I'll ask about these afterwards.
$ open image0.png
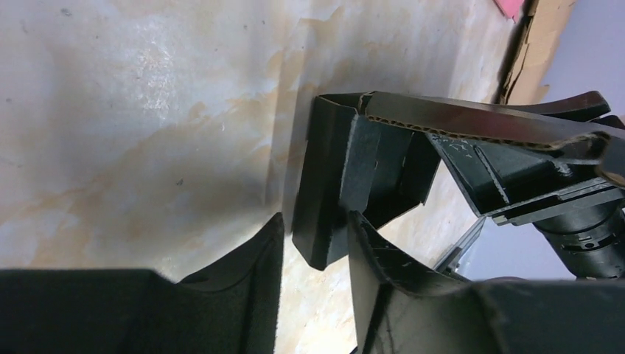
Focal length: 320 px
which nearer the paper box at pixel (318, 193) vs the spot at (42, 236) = the spot at (42, 236)
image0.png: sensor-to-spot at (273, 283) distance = 94 mm
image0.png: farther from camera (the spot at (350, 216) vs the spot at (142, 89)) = the spot at (350, 216)
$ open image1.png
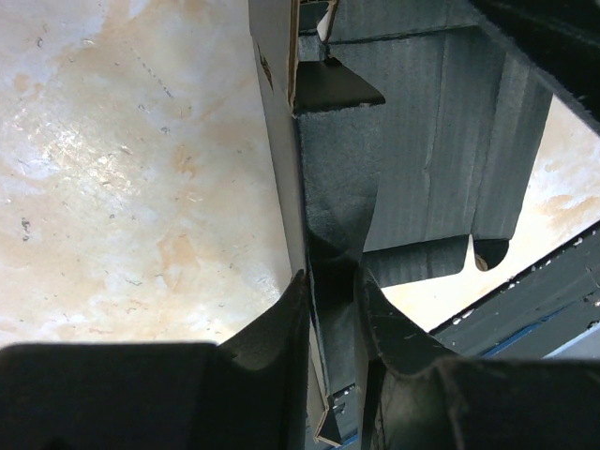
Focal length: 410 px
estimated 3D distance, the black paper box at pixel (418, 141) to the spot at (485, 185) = 49 mm
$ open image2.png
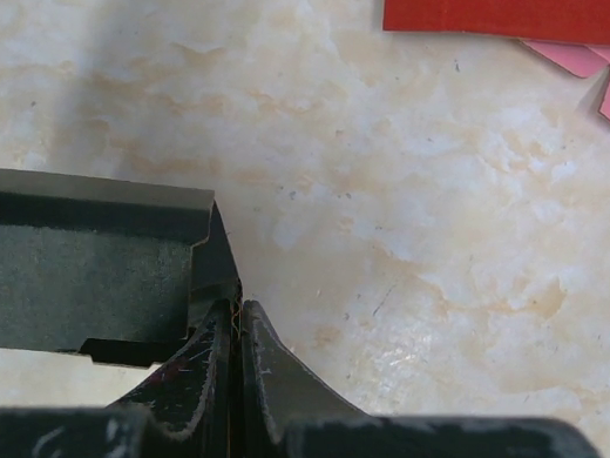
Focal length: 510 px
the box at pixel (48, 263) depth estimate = 109 mm
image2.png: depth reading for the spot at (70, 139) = 252 mm
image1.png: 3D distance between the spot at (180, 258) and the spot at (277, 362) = 148 mm
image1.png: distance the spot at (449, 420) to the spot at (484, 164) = 187 mm
